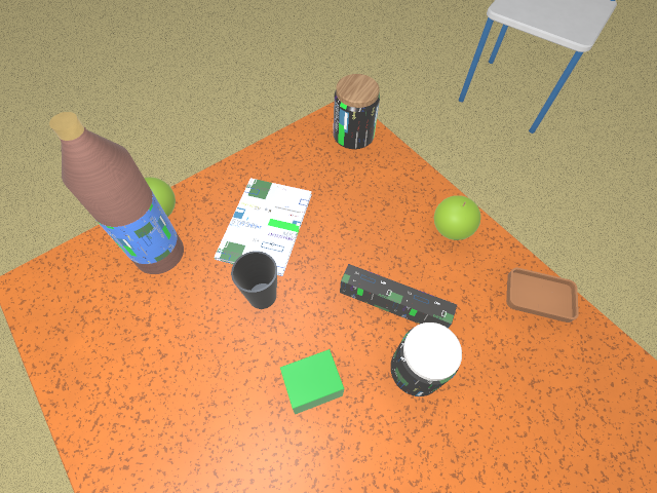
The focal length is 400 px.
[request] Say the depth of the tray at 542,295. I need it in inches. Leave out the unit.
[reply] 27.3
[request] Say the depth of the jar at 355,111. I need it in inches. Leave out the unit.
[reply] 30.1
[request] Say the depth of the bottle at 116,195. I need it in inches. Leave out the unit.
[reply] 20.7
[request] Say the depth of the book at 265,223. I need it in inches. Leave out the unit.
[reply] 29.6
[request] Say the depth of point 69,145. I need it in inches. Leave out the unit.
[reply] 18.6
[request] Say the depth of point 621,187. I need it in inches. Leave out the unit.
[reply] 71.0
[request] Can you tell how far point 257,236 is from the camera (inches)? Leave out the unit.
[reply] 29.0
